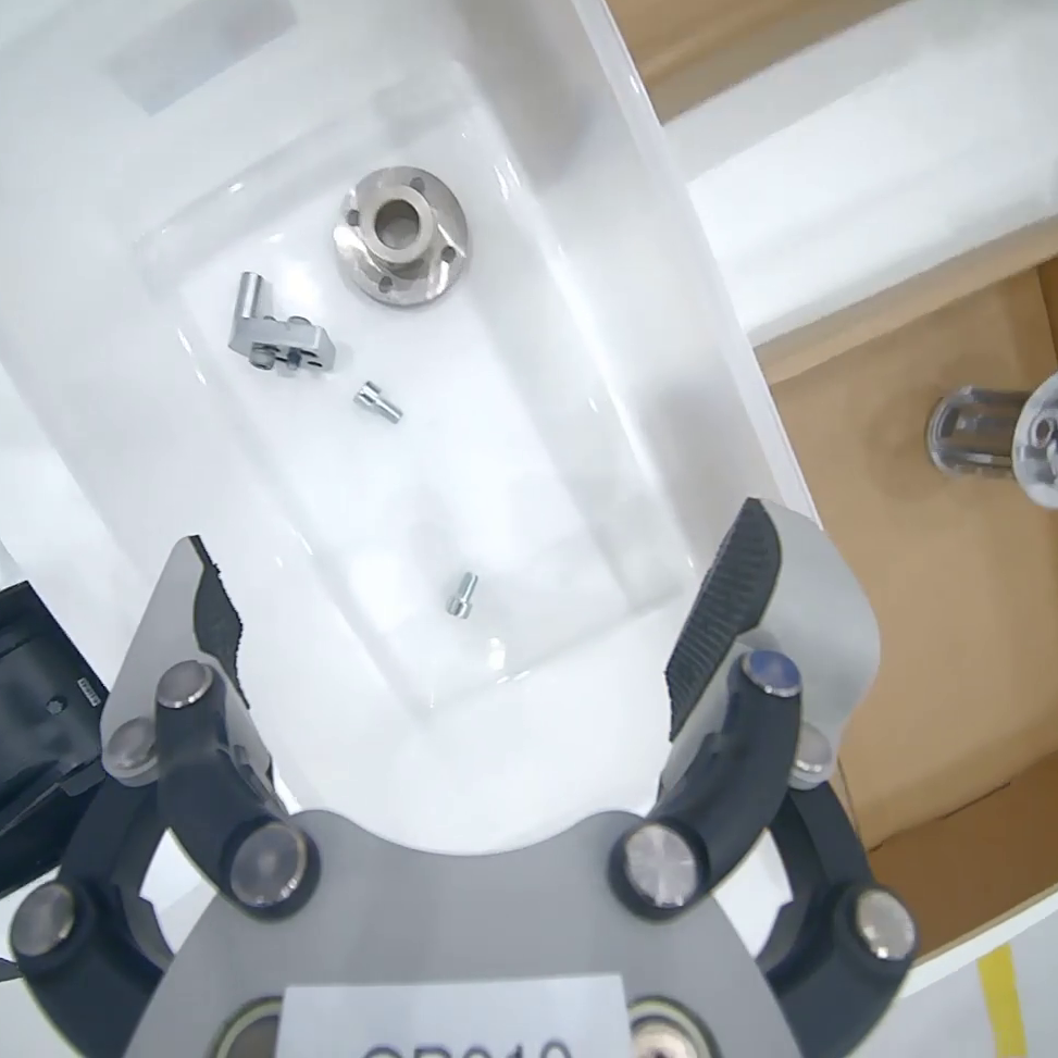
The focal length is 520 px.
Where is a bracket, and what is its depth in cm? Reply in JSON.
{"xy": [279, 326], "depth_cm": 22.6}
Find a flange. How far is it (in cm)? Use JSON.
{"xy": [401, 236], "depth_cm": 21.8}
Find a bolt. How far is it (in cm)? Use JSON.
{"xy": [380, 402], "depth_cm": 24.6}
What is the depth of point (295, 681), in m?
0.270
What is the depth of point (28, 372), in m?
0.234
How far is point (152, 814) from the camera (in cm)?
7.6
